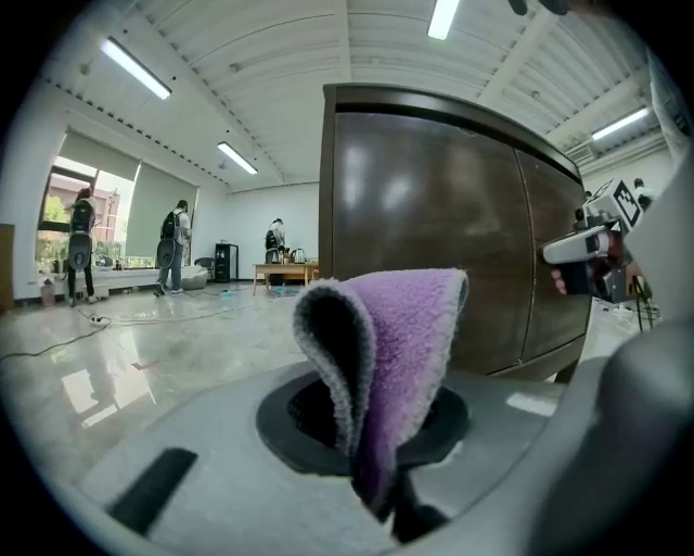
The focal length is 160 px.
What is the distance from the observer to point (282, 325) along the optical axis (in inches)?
41.93

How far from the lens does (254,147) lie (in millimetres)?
2531

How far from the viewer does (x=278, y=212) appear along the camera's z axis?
4.135 metres

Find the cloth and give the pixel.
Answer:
(396,349)

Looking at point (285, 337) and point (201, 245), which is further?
point (201, 245)

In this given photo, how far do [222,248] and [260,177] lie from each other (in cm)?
218.9

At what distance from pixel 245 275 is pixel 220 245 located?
1076mm

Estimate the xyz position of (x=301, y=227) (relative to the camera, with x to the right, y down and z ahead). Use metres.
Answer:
(-1.339, -1.144, 4.186)

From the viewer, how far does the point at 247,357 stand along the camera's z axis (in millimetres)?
586

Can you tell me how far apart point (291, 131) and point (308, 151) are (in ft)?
2.174

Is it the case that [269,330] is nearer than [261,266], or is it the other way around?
[269,330]

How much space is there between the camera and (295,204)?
13.577 ft

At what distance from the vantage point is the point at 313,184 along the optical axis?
13.495 feet

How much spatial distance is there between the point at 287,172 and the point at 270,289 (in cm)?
309.3

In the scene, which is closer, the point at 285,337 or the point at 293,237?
the point at 285,337

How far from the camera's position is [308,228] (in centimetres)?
419.3

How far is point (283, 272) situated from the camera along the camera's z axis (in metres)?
2.185

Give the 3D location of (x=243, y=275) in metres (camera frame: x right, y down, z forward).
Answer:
(-3.134, 0.140, 4.218)
